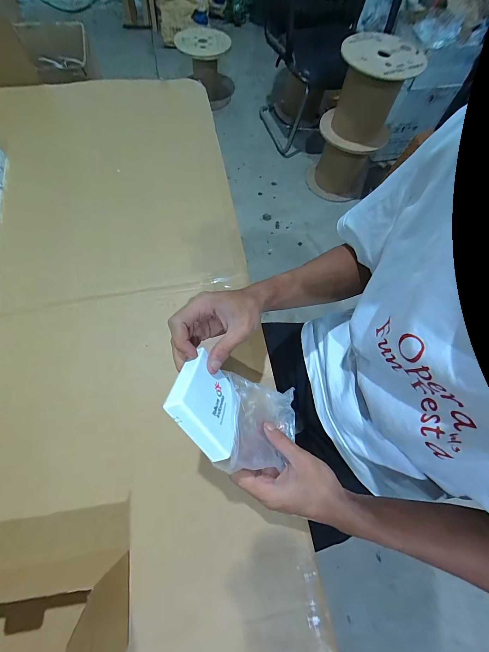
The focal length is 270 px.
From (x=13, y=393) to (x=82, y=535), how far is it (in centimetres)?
21.6

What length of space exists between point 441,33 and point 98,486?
222.1 cm

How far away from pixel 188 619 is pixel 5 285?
0.570m

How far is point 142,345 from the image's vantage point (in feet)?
1.444

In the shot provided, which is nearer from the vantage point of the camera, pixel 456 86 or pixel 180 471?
pixel 180 471

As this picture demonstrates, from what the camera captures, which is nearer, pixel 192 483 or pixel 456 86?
pixel 192 483

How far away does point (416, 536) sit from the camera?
292 millimetres

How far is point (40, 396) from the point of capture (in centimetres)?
39.6

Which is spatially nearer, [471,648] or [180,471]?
[180,471]

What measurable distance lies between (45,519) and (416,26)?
229.7 centimetres

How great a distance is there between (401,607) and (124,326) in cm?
122.2

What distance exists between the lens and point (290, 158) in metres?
1.779

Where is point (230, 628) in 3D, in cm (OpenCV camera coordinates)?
(-1.7, 35.3, 32.0)

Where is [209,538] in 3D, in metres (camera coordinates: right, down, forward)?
(-0.045, 0.271, 0.350)

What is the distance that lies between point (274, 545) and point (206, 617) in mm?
109

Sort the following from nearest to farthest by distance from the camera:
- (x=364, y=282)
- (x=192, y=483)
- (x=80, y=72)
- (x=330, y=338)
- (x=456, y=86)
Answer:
(x=192, y=483) < (x=364, y=282) < (x=330, y=338) < (x=80, y=72) < (x=456, y=86)

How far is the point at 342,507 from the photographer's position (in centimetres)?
29.1

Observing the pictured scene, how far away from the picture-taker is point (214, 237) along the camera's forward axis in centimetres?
50.7

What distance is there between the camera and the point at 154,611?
0.315m

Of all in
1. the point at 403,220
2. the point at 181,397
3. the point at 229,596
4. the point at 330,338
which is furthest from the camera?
the point at 330,338

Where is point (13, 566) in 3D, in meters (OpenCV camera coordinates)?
(-0.274, 0.286, 0.326)

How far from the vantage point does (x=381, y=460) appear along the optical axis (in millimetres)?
409

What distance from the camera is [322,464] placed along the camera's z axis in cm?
31.7
